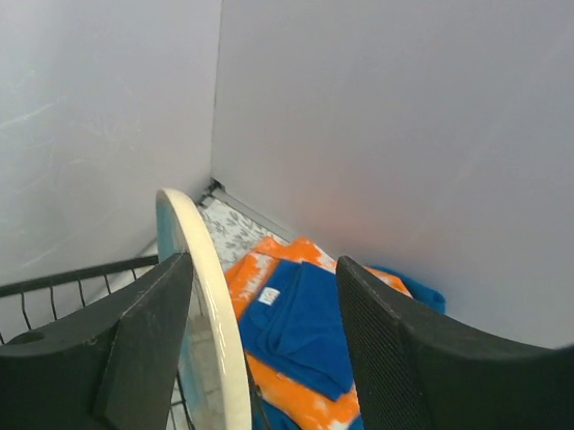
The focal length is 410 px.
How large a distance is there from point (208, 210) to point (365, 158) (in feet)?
1.030

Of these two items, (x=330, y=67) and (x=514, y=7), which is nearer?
(x=514, y=7)

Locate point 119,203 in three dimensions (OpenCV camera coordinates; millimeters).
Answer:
(-239, -16, 568)

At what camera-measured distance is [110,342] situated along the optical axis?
0.241 feet

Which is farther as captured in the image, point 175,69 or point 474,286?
point 474,286

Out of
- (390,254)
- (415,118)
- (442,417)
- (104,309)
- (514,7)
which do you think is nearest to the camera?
(442,417)

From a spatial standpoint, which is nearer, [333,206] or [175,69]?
[175,69]

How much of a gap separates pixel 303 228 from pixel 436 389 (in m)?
0.681

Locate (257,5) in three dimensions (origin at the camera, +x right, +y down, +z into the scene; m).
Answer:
(-0.038, -0.271, 0.521)

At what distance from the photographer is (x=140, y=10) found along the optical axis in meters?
0.421

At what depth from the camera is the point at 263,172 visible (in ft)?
2.345

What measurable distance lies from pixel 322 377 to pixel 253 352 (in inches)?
3.68

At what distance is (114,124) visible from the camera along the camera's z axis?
0.476 metres

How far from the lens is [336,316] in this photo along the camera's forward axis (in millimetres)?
557

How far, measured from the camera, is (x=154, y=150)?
22.73 inches

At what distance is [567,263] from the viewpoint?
1.714ft

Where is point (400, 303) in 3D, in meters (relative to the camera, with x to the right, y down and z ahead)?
(0.027, 0.021, 0.099)

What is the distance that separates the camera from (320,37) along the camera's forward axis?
1.665 ft

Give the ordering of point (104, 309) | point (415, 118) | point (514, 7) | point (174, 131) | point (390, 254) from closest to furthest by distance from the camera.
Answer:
point (104, 309)
point (514, 7)
point (415, 118)
point (174, 131)
point (390, 254)

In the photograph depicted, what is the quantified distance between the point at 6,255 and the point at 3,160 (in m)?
0.122

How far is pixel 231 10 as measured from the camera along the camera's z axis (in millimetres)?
543

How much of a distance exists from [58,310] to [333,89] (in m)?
0.498

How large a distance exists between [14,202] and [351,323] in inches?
16.24
